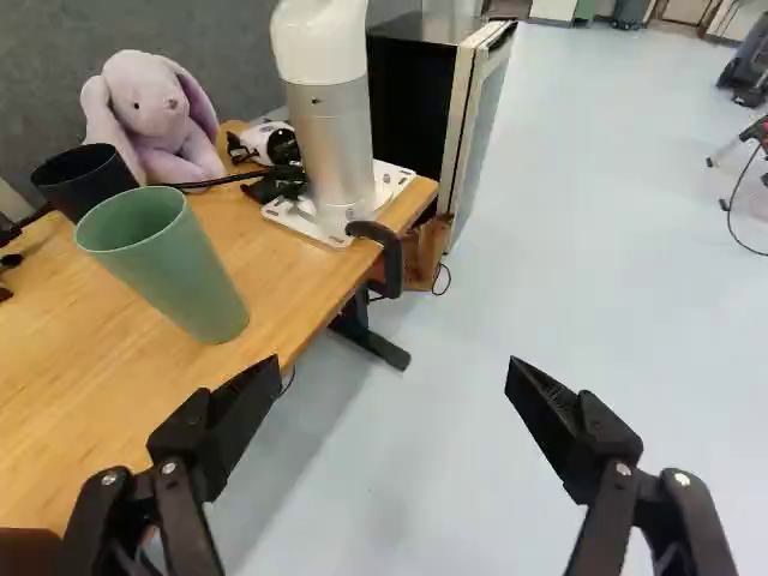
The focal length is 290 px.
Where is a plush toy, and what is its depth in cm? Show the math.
Location: (150, 115)
Endpoints: (86, 122), (215, 110)
Size in pixels = √((215 − 86)² + (122 − 110)²) = 130 px
Actual size ≈ 20.6 cm
Distance = focal length × actual size / size in pixels = 290 × 20.6 / 130 = 46.0 cm
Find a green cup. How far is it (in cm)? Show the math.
Location: (181, 274)
Endpoints: (144, 297), (201, 226)
Size in pixels = √((201 − 144)² + (297 − 226)²) = 91 px
Actual size ≈ 8.4 cm
Distance = focal length × actual size / size in pixels = 290 × 8.4 / 91 = 26.8 cm
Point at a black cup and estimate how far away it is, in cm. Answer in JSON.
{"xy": [87, 181], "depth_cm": 29.0}
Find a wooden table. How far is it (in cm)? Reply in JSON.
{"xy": [91, 373], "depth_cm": 33.3}
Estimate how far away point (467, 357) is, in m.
1.108
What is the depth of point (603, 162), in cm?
203.6
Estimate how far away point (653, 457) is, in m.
0.900
